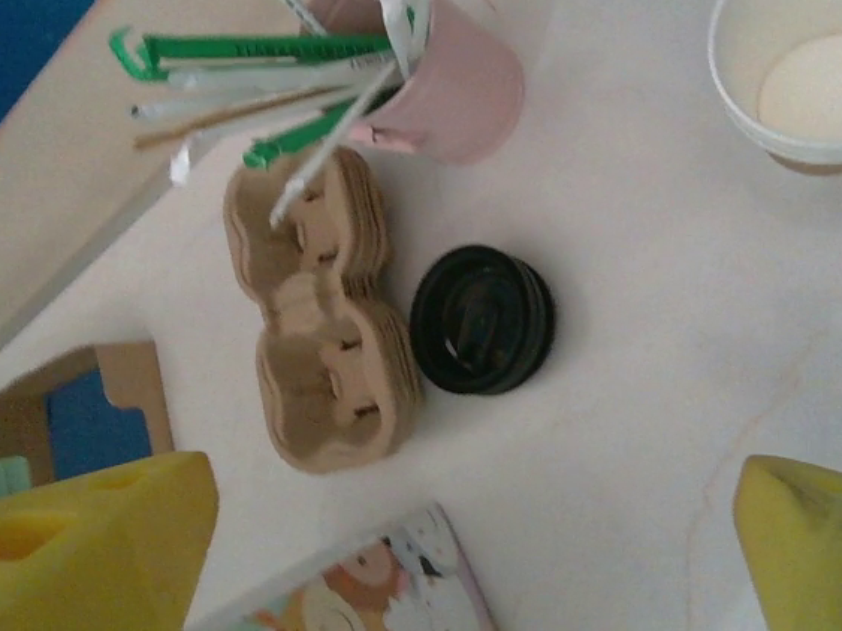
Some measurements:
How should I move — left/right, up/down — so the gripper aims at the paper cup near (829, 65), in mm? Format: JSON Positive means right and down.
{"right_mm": 168, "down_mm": -36}
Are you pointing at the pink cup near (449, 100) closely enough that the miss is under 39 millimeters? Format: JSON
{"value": true}
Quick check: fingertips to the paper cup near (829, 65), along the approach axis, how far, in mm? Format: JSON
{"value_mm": 224}
